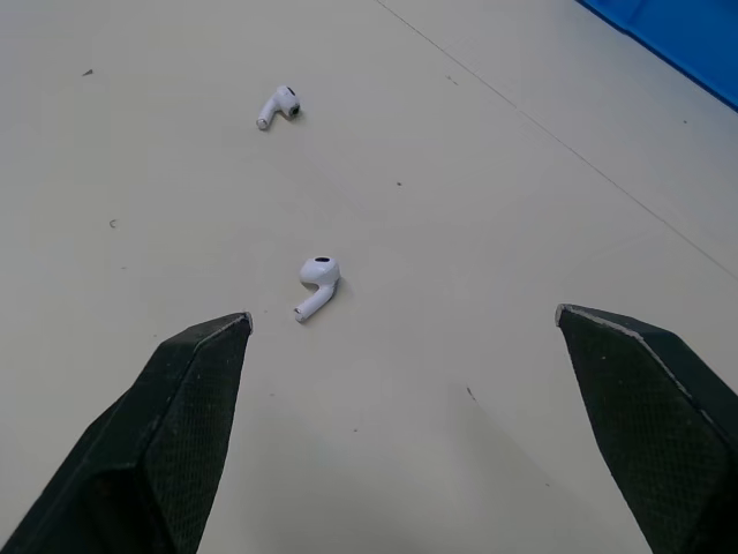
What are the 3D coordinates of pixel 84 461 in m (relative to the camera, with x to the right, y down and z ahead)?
(-0.037, 0.023, 0.057)

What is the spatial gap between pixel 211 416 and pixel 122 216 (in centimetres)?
15.3

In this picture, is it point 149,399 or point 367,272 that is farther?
point 367,272

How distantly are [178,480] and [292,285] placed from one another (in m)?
0.132

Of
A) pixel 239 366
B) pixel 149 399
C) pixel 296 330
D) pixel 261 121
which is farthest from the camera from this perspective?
pixel 261 121

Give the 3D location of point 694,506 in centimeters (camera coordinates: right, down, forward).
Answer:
(4.4, 3.1, 6.1)

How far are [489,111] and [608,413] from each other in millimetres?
262

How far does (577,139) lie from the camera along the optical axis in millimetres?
306

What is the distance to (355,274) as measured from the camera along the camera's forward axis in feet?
0.667

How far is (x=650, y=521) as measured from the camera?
2.75 inches

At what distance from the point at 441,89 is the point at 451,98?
0.41 inches

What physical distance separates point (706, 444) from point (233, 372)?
0.080 m

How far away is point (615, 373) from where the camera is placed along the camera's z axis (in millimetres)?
80

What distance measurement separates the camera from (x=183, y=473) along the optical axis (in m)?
0.066

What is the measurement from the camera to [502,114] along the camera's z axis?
0.303 metres

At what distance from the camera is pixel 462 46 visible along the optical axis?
34.1 cm

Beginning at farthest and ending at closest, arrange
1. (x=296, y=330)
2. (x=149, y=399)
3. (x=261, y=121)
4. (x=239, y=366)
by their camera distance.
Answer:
(x=261, y=121), (x=296, y=330), (x=239, y=366), (x=149, y=399)

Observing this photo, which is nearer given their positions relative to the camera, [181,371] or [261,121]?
[181,371]

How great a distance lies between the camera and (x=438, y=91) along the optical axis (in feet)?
0.988

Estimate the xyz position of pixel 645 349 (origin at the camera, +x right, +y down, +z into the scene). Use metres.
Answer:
(0.044, 0.011, 0.072)

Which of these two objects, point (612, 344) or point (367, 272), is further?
point (367, 272)

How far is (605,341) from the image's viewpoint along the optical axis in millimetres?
84

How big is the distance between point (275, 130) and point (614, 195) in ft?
0.689
